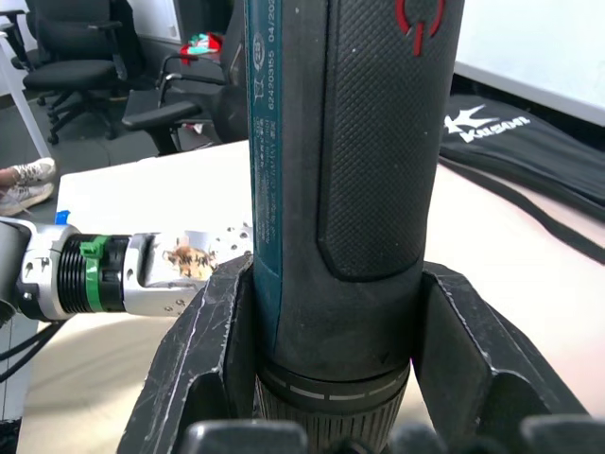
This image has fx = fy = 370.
Input: Work out whether the spot at (74, 192) or the spot at (428, 181) is the more distant one.
Output: The spot at (74, 192)
Input: How far is the spot at (74, 192) from the spot at (465, 292)?
Output: 0.588 m
Input: What's the z-distance of the spot at (387, 190) from the camera?
Output: 0.064 m
Input: Depth estimate for the spot at (555, 159), please.
Output: 0.520 m
Input: depth of the spot at (260, 121)
Output: 0.064 m
Input: Need depth of the spot at (290, 280) from the camera.
Output: 0.070 m
Input: Estimate the real-world distance between the spot at (428, 181) and the spot at (387, 190).
Output: 0.010 m
Input: From this vantage point, how far off is the spot at (465, 292)?
Output: 0.073 m
